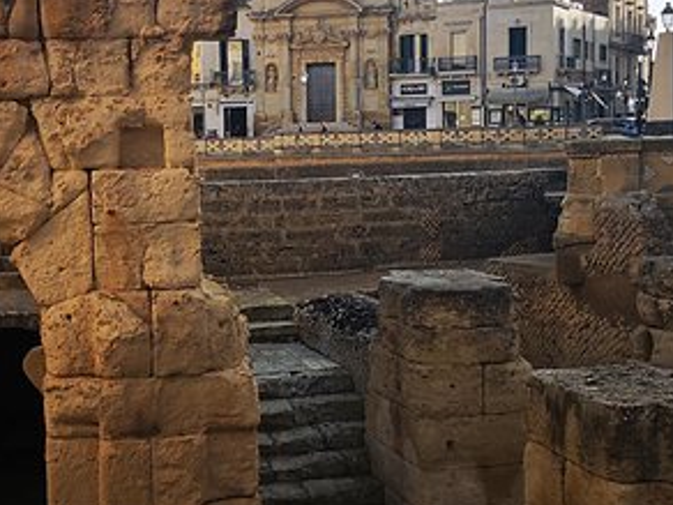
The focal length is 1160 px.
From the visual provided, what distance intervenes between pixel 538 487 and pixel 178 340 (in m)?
2.69

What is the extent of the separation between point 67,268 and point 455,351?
4200 mm

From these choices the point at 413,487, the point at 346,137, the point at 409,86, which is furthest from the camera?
the point at 409,86

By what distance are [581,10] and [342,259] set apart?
4629 centimetres

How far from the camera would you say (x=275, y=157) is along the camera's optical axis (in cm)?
2617

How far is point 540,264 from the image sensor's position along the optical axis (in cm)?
1394

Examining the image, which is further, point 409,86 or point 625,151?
point 409,86

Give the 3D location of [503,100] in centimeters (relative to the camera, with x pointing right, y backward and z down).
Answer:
(760, -5476, -699)

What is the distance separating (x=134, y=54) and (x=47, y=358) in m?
1.39

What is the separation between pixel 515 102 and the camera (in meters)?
54.2

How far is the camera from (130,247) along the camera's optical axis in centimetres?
503

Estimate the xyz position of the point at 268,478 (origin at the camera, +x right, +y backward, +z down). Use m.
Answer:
(-0.54, -9.21, 1.80)

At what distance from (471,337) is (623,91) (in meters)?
56.3

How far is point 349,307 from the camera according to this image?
36.8ft

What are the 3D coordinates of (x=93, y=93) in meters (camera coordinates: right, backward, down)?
(-1.06, -5.00, -0.69)

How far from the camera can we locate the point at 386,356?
9201 millimetres

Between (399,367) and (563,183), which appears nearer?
(399,367)

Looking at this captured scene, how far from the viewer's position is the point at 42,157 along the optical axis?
197 inches

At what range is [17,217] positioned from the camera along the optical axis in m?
4.98

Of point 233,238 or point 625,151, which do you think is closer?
point 625,151

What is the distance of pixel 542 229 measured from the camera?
16726 millimetres

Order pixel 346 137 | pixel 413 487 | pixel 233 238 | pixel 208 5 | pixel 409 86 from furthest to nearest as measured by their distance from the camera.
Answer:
pixel 409 86 > pixel 346 137 > pixel 233 238 > pixel 413 487 > pixel 208 5

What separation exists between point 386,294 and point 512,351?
1.05 m
